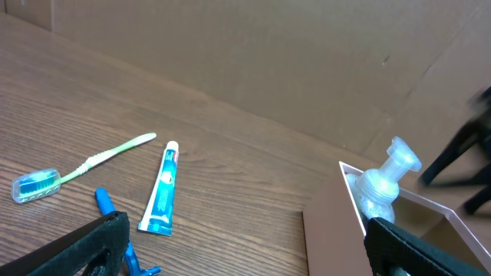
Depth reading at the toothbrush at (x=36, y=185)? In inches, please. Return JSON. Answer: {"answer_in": 9.2}
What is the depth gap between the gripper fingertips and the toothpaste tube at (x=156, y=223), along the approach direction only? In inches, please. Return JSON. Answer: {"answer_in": 4.8}
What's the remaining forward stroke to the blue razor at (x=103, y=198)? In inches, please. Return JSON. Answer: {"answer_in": 5.1}
